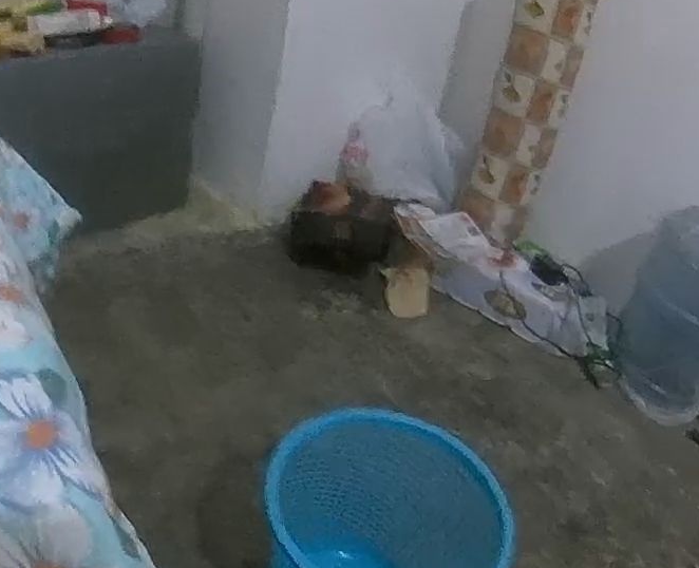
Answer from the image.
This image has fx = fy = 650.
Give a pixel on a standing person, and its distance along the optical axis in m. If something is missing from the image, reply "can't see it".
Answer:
can't see it
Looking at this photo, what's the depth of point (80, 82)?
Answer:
1.09 m.
